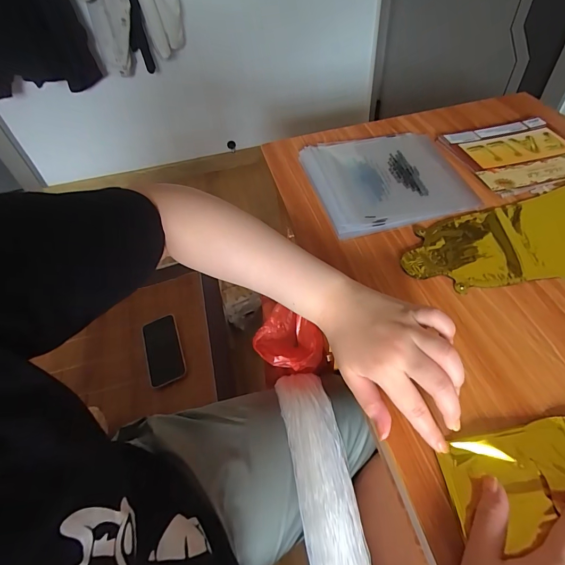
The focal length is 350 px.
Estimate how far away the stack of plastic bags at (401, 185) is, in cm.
54.7
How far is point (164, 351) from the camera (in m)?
0.734
